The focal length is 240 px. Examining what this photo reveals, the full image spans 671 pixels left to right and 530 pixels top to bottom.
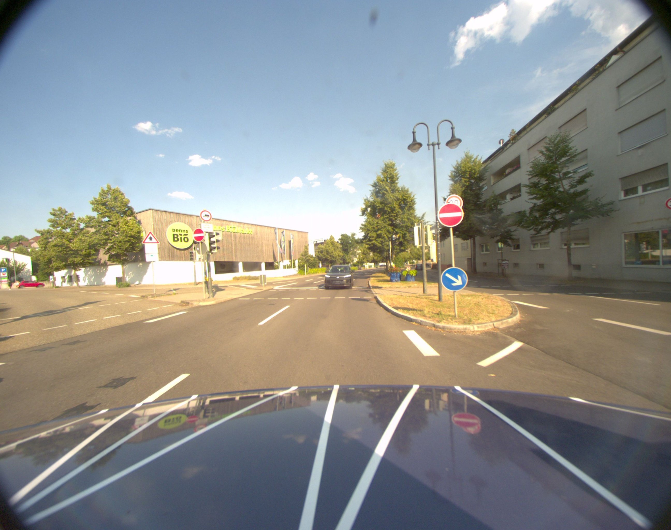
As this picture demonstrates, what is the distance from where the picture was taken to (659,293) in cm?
1053

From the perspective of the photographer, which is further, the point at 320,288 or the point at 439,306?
the point at 320,288

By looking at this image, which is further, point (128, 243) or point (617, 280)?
point (128, 243)

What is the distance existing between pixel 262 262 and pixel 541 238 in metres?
35.5

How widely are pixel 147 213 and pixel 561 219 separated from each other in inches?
1442

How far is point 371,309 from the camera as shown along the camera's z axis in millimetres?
8820

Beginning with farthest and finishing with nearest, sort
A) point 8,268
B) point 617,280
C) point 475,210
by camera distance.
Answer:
1. point 8,268
2. point 475,210
3. point 617,280

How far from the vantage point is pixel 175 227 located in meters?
26.5

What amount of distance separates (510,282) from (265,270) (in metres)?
32.8

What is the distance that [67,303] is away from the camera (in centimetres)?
1306

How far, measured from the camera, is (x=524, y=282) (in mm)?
17967

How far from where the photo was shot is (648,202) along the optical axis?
510 inches

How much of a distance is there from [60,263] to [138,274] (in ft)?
55.9

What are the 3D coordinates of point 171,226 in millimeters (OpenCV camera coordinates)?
(-18362, -4548, 26128)

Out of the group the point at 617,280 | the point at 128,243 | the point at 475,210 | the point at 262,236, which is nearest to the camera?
the point at 617,280

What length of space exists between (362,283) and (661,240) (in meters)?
17.4

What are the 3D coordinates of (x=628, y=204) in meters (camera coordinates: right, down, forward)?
(17.22, -3.75, 13.88)

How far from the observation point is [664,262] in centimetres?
1296

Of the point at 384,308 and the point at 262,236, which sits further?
the point at 262,236

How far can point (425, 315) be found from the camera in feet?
20.9

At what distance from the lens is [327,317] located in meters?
7.57

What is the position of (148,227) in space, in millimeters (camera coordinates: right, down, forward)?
(-20038, -4304, 25035)

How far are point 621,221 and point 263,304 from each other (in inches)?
846
